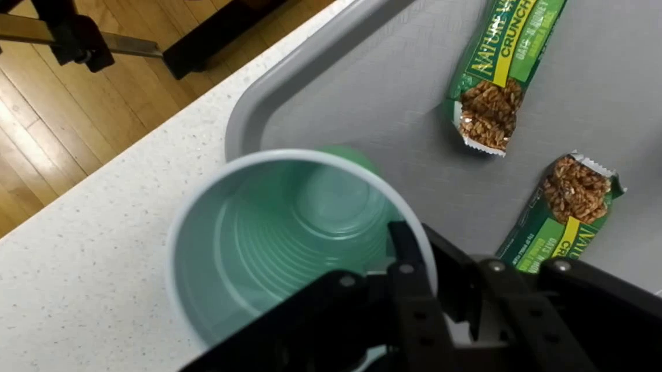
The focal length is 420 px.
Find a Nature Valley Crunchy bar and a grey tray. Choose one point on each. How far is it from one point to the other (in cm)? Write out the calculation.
Nature Valley Crunchy bar: pixel (502, 57), depth: about 23.9 cm
Grey tray: pixel (352, 93), depth: about 27.5 cm
Gap in the image plane: about 8.4 cm
Depth gap = 27.5 - 23.9 = 3.6 cm
Total distance = sqrt(gap in the image plane^2 + depth gap^2) = sqrt(8.4^2 + 3.6^2) = 9.1 cm
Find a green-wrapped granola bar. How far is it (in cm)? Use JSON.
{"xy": [566, 212], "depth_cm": 26.6}
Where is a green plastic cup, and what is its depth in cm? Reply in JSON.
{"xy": [284, 219], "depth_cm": 23.1}
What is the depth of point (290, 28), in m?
1.063
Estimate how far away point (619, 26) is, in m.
0.254
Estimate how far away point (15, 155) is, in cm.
121.9
